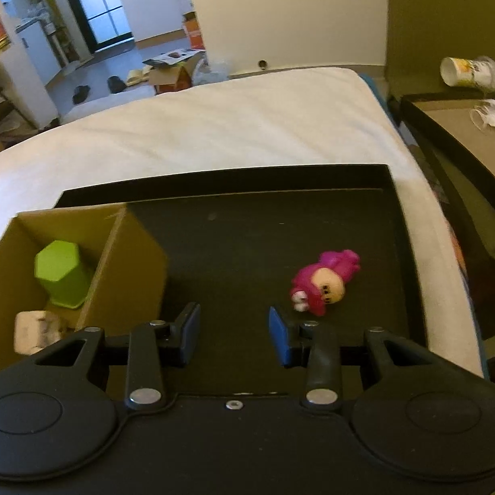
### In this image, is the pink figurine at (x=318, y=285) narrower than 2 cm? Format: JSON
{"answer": false}

